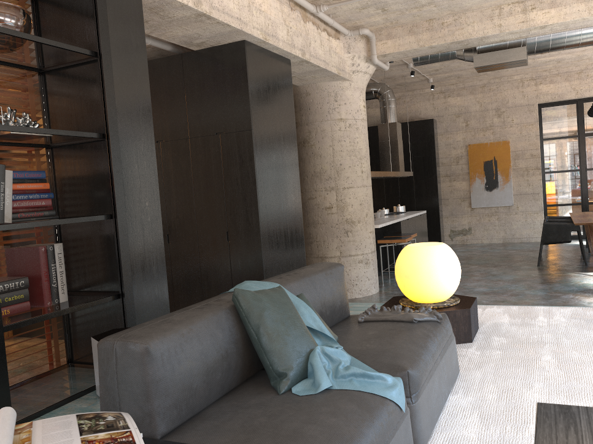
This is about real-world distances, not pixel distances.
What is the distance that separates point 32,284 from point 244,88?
274cm

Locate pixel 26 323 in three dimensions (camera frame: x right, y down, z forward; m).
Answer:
(-1.43, 0.54, 2.89)

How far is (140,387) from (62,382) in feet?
6.72

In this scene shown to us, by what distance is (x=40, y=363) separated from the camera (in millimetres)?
3618

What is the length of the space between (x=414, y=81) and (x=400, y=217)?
3.87 meters

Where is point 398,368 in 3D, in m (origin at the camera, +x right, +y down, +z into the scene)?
(0.41, 0.59, 2.19)

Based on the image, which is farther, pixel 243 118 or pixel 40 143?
pixel 243 118

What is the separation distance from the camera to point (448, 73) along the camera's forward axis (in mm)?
11457

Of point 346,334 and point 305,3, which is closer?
point 346,334

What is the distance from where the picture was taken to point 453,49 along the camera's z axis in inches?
290

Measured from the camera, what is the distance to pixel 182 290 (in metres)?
5.67

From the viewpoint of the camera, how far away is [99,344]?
172cm

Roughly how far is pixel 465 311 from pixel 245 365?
6.53ft

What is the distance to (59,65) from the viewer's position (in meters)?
3.62

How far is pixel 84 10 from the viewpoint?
3533 mm

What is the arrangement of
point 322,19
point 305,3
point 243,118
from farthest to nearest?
point 322,19
point 305,3
point 243,118

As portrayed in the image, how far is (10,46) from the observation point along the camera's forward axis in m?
3.16

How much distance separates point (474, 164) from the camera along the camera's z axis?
41.8 feet

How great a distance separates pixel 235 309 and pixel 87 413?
906 mm

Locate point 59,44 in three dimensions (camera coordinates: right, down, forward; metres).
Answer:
(-1.38, -1.03, 3.17)

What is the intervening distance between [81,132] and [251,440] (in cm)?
237

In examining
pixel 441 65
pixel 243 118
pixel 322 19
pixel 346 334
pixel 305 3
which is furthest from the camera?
pixel 441 65

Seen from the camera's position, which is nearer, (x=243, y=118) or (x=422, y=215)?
(x=243, y=118)
